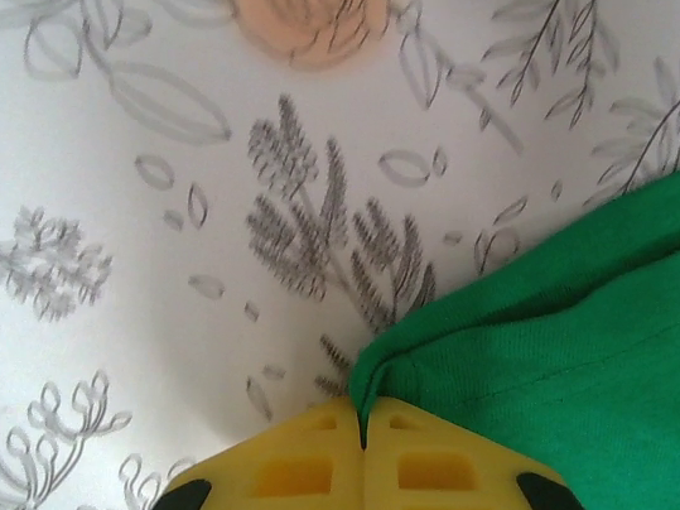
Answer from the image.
1. Next, the distance between point (427, 174) and point (63, 249). Measure in cm. Roughly is fine.
About 6 centimeters
2. what is distance of point (370, 88) to the camera
Measure in cm. Roughly is fine.
About 8 centimeters
3. Checking: how far is point (427, 174) from my camera right now (cm)? Roughly is fine.
About 9 centimeters
